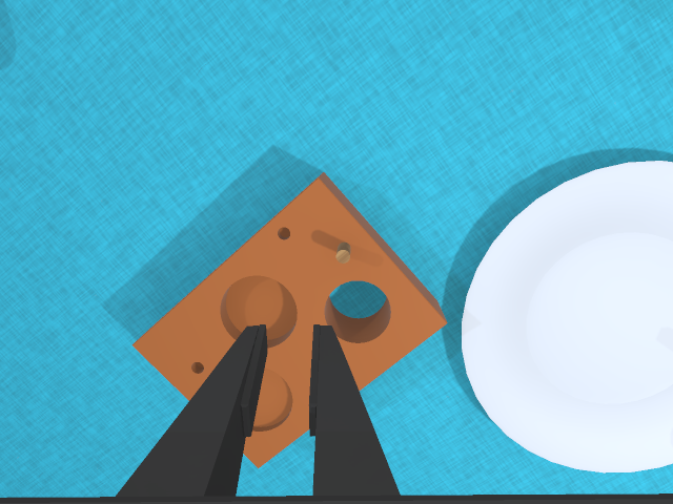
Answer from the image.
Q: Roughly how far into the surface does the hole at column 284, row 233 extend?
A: 0.007 meters
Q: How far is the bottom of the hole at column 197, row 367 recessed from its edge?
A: 0.009 meters
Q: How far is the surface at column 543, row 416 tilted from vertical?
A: 76°
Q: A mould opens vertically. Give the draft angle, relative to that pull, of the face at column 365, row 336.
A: 1°
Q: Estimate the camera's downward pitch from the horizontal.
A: 76°
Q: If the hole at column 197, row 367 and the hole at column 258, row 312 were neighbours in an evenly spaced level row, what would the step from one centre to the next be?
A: 0.056 meters
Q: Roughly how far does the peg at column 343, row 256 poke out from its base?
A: 0.019 meters
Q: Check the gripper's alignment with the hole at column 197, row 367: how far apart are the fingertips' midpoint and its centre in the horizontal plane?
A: 0.128 meters
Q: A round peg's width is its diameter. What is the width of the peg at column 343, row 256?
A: 0.008 meters
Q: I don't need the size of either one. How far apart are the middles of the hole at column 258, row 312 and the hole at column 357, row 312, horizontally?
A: 0.061 meters
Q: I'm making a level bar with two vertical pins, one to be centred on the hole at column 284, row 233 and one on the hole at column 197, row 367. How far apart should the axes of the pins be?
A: 0.105 meters
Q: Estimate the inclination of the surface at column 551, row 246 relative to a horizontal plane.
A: 20°
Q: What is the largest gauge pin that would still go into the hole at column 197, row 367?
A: 0.008 meters
